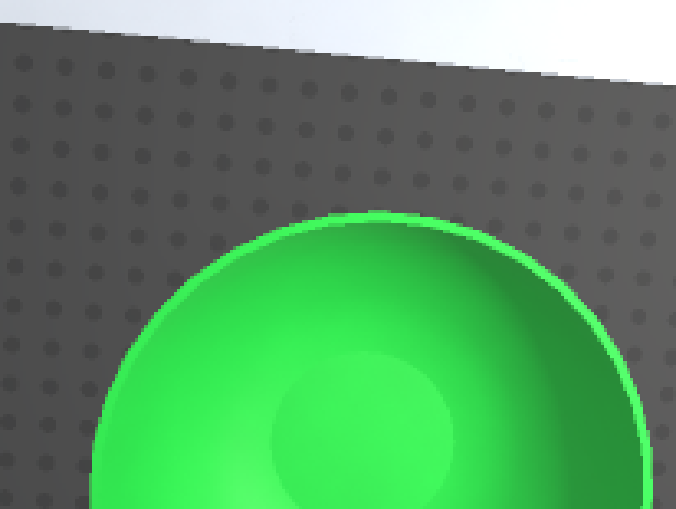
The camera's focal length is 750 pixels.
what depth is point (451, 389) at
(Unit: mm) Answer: 299 mm
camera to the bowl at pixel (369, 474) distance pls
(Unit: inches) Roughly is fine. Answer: 12 in
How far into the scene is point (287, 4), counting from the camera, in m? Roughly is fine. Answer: 0.30 m
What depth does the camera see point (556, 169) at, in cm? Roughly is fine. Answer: 30 cm
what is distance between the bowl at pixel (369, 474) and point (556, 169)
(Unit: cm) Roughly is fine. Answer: 14 cm
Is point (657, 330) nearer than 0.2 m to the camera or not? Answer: No
